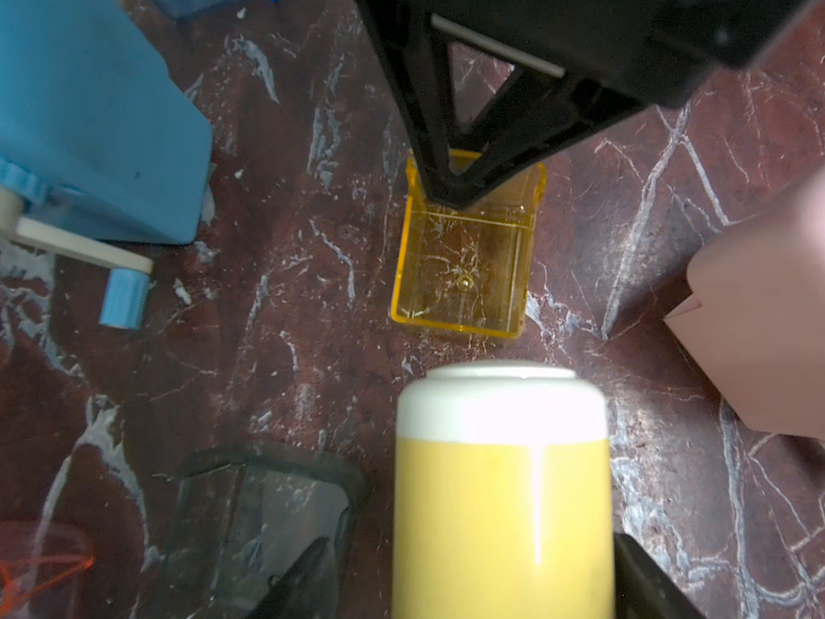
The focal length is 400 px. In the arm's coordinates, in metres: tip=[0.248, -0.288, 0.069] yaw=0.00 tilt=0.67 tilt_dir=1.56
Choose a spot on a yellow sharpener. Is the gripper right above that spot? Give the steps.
Yellow sharpener: pixel (467, 251)
Where the gripper would land: (472, 550)
Error right in the image ~ -0.001 m
Error up in the image ~ 0.091 m
Image right, in the arm's axes = (cos(yaw), sin(yaw)) = (cos(0.00), sin(0.00)) = (1.000, 0.000)
Image up, in the arm's axes = (-sin(yaw), cos(yaw)) = (0.000, 1.000)
Move = error right * image right + error up * image up = -0.001 * (1.000, 0.000) + 0.091 * (0.000, 1.000) = (-0.001, 0.091) m
New position = tip + move = (0.248, -0.288) + (-0.001, 0.091) = (0.247, -0.197) m
Length of the move = sqrt((-0.001)**2 + 0.091**2) = 0.091 m
Lined up (within 0.02 m)? 0.091 >= 0.02, so no
